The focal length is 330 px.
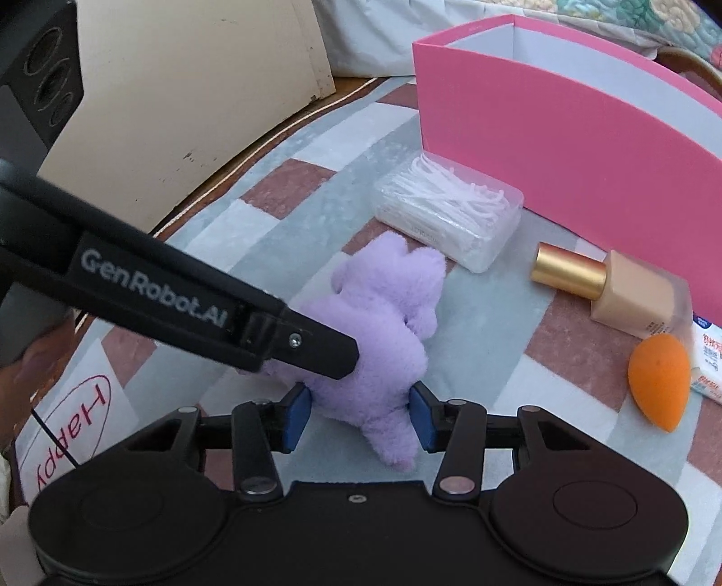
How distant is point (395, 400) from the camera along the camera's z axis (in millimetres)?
129

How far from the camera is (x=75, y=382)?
0.203m

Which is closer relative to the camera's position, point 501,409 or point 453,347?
point 501,409

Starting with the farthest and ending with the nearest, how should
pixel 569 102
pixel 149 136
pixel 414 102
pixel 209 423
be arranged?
pixel 414 102 → pixel 149 136 → pixel 569 102 → pixel 209 423

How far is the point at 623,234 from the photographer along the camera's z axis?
17.4 centimetres

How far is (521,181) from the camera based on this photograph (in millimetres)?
210

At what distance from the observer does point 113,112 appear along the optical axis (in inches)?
7.36

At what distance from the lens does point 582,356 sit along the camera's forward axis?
16.9cm

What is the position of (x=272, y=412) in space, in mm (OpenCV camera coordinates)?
(-26, 31, 97)

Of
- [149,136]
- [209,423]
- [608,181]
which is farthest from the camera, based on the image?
[149,136]

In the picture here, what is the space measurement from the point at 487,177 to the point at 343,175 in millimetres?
128

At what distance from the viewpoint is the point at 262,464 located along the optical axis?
6.3 centimetres

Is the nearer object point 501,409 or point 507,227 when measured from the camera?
point 501,409

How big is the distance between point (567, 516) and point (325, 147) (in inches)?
13.58

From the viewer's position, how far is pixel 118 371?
0.206 meters

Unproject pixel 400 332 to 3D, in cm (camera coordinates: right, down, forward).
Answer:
(1.7, 0.9, 13.5)

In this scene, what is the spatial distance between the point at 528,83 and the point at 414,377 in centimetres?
17.8

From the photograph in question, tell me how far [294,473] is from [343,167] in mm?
253

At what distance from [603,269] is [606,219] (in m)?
0.045

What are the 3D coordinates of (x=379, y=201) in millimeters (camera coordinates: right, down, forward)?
(15, -76, 224)

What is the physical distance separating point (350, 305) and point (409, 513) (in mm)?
103

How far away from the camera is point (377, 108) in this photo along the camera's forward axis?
33.9cm
